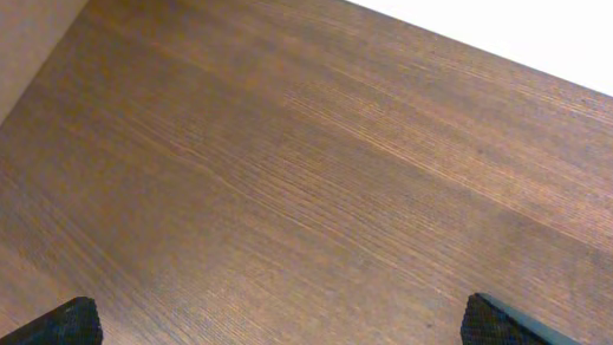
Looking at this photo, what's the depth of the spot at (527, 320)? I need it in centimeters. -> 7.8
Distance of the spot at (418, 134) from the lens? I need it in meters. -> 0.399
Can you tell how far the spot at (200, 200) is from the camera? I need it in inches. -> 15.7
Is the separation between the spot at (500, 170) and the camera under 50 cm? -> Yes.
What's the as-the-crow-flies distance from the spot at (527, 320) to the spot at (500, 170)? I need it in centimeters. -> 33.8
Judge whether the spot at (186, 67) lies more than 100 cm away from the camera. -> No.
